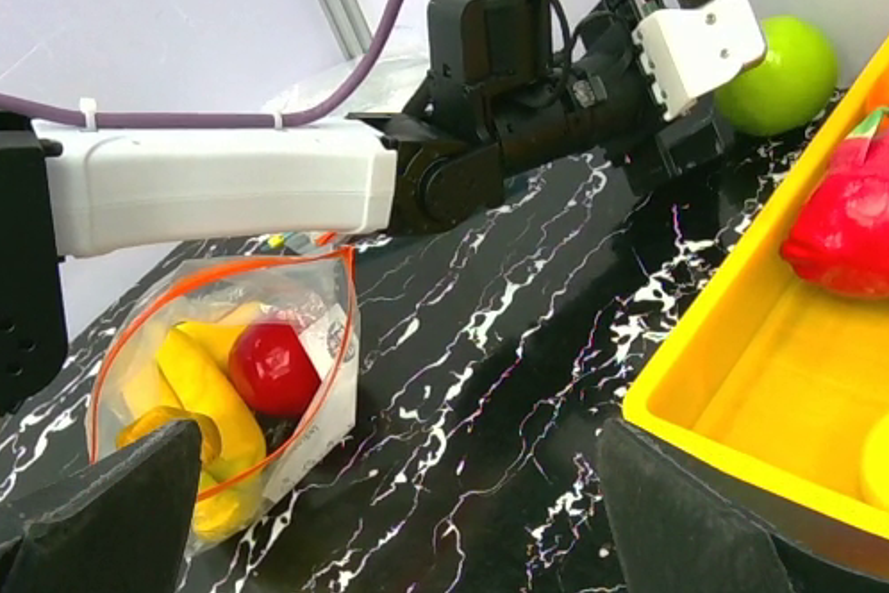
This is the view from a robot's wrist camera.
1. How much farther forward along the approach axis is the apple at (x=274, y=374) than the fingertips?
20.7 cm.
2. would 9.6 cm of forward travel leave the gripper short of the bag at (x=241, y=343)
Yes.
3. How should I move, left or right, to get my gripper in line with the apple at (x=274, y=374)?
Left.
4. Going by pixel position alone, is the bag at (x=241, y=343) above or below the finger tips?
Above.
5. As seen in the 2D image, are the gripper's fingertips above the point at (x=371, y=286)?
No.
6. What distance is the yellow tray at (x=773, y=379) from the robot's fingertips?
31.6 cm.
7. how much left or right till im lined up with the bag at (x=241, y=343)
11.1 cm to the left.
